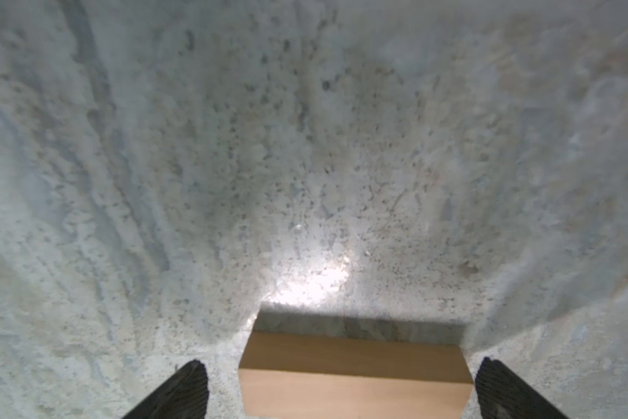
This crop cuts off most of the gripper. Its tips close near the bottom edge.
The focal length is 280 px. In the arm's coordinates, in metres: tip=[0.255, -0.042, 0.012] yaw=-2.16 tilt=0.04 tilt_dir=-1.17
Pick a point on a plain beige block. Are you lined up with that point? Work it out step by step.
Plain beige block: at (306, 377)
Where the gripper would land: (340, 396)
Gap right in the image ~ -0.011 m
Gap up in the image ~ 0.009 m
Image right, in the arm's axes = (cos(yaw), sin(yaw)) = (cos(-2.16), sin(-2.16)) = (-0.556, -0.831)
Image up, in the arm's axes = (-sin(yaw), cos(yaw)) = (0.831, -0.556)
Move = gap right * image right + gap up * image up = -0.011 * (-0.556, -0.831) + 0.009 * (0.831, -0.556) = (0.014, 0.004) m
Target = tip + move = (0.255, -0.042) + (0.014, 0.004) = (0.269, -0.038) m
Distance to move = sqrt(0.014**2 + 0.004**2) = 0.015 m
Lined up (within 0.02 m)? 0.015 < 0.02, so yes
